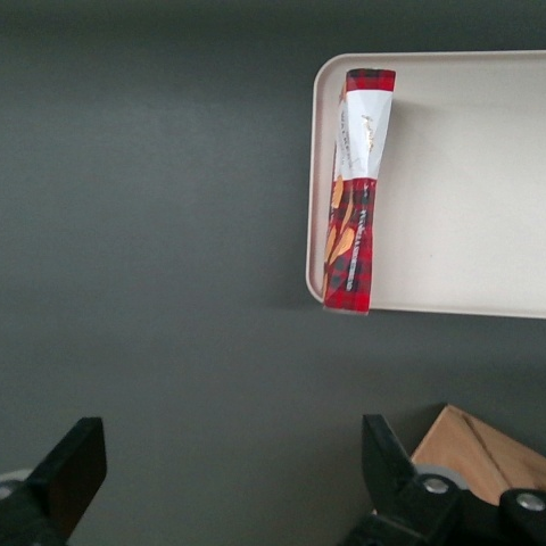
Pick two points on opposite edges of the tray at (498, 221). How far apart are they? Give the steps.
True size ≈ 26.4 cm
Opposite edges: (464, 52), (464, 312)
Size in the image = 312 − 52 = 260 px
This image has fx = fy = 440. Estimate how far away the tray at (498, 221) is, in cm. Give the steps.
Depth = focal length × true size ÷ size in the image = 440 × 26.4 ÷ 260 = 44.7 cm
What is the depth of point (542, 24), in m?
0.424
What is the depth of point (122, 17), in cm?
48.5
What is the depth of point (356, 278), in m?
0.387
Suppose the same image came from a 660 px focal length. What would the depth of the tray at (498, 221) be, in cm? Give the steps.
Depth = focal length × true size ÷ size in the image = 660 × 26.4 ÷ 260 = 67.0 cm
